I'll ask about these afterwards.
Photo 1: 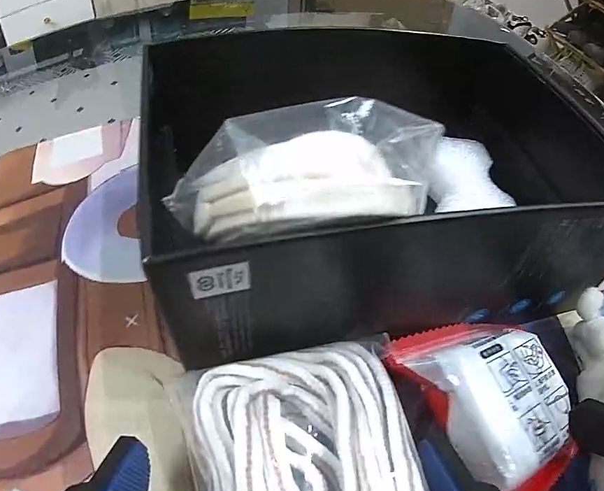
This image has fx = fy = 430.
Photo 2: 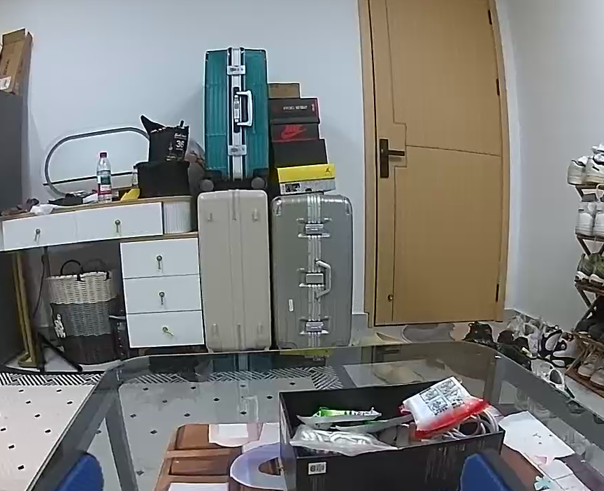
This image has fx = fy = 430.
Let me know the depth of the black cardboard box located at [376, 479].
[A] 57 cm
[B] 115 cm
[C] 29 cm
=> C
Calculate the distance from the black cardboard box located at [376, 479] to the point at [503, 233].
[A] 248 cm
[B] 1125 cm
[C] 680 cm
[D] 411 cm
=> A
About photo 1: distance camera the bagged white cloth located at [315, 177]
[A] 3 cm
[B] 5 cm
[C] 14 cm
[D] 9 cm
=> D
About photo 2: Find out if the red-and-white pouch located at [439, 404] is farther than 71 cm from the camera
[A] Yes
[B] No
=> B
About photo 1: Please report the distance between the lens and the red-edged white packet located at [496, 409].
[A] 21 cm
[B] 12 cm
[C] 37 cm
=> B
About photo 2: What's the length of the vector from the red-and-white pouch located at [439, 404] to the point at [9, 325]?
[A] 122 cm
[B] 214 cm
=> B
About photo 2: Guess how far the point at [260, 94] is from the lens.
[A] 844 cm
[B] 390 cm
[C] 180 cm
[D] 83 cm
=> C
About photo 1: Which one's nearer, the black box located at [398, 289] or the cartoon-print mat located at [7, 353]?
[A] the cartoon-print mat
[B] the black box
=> B
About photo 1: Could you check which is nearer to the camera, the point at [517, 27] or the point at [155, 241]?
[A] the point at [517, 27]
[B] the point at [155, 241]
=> B
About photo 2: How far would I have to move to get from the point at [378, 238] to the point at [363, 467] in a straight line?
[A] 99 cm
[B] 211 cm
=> B
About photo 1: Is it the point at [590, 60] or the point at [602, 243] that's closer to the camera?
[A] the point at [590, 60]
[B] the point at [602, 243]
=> B
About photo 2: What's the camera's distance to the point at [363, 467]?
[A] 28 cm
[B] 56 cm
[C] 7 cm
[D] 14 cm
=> A
